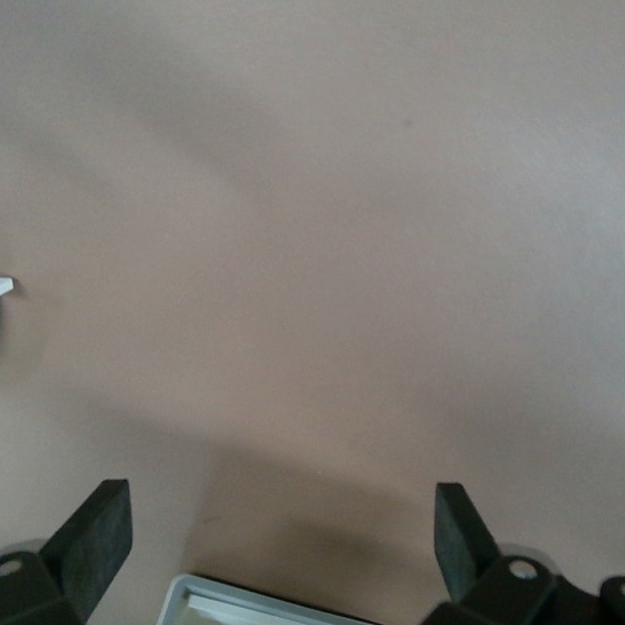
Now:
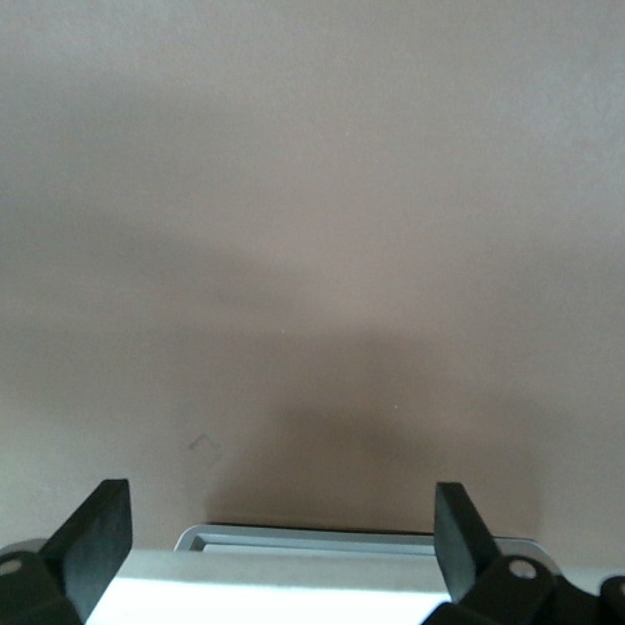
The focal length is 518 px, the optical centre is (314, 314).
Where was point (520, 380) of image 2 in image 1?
hidden
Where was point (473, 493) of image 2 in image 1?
[412, 605]
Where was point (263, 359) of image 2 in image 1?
[296, 483]
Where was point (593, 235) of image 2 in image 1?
[571, 483]
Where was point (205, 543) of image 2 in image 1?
[192, 593]
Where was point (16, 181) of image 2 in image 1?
[138, 298]
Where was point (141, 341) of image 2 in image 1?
[198, 442]
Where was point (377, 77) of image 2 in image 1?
[476, 343]
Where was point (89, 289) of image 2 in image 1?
[169, 394]
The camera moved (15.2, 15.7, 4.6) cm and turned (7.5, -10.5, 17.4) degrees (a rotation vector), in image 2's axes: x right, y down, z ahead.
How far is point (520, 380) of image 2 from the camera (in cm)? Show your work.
In image 1: hidden, so can't triangulate
Estimated depth ≈ 34.9 cm
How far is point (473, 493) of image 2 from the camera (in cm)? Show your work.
In image 1: (412, 605)
Lens distortion: small
Corrected for the turn = (412, 605) rotated by (-7.5, 10.5, -17.4) degrees = (638, 660)
Parallax in y = 660 - 493 = 167 px
Pixels from centre = 660 - 314 = 346 px
Depth = (focal length · move down - pixels from centre · move ahead) / parallax = (518 · 15.7 - 346 · 4.6) / 167 = (8132.6 - 1591.6) / 167 = 6541 / 167 = 39.2 cm
